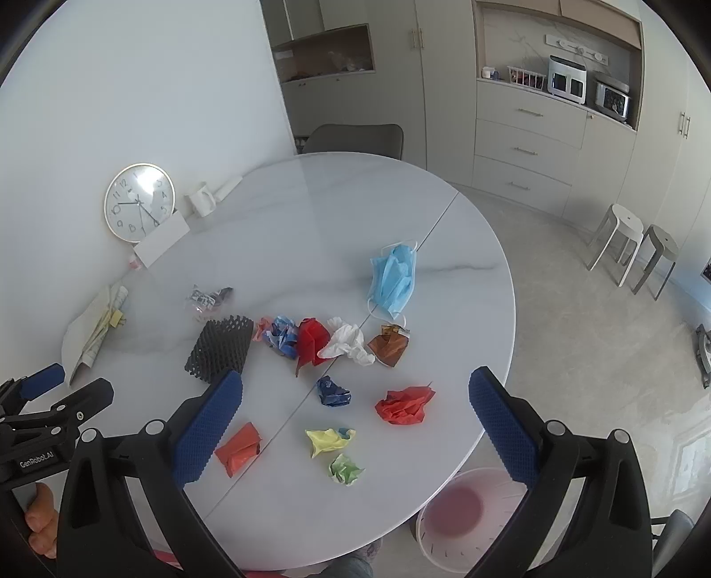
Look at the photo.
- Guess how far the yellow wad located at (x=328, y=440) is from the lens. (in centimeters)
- 30.4 cm.
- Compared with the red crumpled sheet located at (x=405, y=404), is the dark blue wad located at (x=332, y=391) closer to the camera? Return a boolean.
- False
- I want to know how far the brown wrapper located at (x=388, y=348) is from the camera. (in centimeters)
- 39.0 cm.
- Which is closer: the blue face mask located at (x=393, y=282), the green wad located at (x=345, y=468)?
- The green wad.
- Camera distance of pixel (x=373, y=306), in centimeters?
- 45.8 cm.
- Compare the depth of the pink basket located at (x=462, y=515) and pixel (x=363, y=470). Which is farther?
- The pink basket located at (x=462, y=515).
